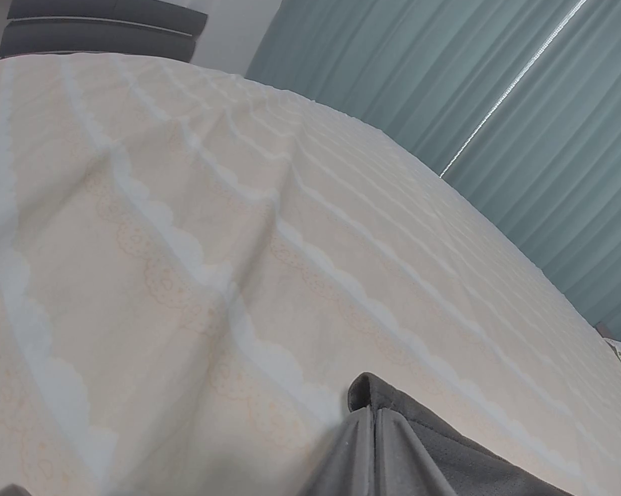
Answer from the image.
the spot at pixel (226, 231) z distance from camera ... 15.2 cm
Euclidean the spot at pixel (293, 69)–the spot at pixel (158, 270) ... 190.4 cm
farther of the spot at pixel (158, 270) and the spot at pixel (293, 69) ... the spot at pixel (293, 69)
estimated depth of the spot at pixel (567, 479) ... 8.8 cm
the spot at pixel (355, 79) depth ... 139.3 cm
